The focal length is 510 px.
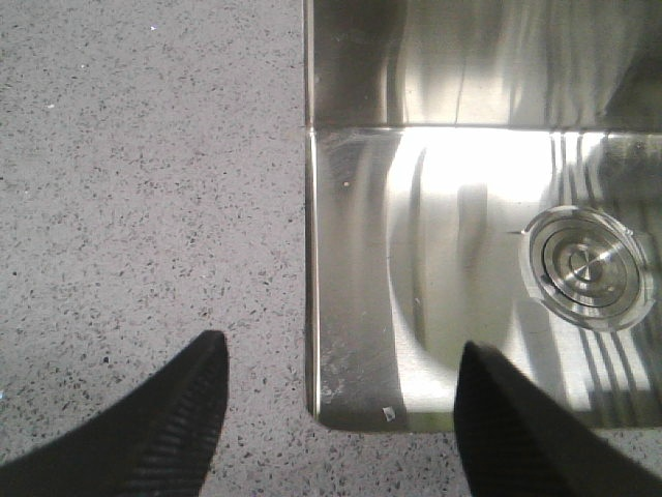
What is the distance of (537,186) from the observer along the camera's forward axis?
0.54 meters

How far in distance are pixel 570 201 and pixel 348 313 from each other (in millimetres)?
271

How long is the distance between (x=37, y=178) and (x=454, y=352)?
353 millimetres

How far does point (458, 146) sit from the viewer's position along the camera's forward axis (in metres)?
0.55

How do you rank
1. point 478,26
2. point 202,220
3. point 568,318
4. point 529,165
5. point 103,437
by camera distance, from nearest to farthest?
point 103,437, point 202,220, point 478,26, point 568,318, point 529,165

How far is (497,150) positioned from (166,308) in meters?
0.42

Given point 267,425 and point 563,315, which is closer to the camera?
point 267,425

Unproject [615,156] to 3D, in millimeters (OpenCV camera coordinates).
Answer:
(327, -77, 562)

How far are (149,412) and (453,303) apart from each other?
1.386ft

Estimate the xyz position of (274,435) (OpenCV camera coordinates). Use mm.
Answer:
(-19, 95, 233)

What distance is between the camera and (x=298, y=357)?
0.814 feet

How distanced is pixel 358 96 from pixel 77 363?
1.196ft

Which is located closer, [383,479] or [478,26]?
[383,479]

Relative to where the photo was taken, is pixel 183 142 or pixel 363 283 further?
pixel 363 283

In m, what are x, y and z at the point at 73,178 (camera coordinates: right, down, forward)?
(-0.134, -0.027, 0.284)

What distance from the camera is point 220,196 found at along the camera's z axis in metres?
0.28

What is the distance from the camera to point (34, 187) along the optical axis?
11.02 inches

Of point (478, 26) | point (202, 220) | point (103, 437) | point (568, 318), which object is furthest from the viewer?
point (568, 318)

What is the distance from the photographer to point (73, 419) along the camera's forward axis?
232 millimetres

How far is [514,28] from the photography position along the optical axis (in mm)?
444

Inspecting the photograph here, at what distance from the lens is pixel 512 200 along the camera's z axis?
0.53 metres

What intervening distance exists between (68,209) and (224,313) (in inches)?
4.07

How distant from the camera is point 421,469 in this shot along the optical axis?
23.0cm
